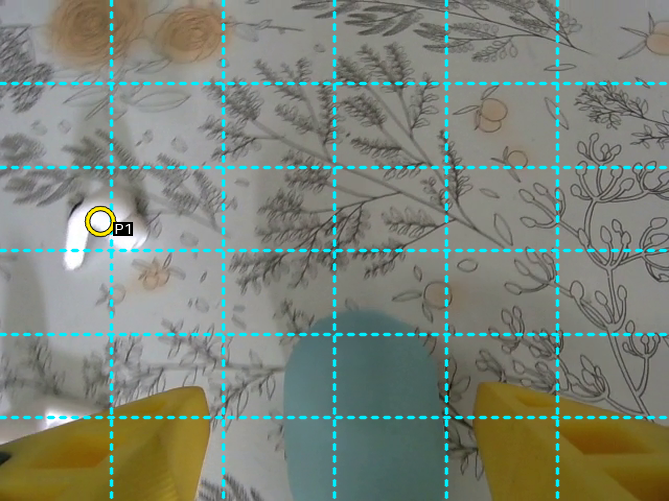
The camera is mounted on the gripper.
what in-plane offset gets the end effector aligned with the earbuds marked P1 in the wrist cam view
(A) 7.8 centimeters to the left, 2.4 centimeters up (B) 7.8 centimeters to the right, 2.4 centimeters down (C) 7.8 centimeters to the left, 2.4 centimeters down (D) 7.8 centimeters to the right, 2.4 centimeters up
A
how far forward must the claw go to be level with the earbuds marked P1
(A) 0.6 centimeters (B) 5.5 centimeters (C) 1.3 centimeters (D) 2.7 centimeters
B
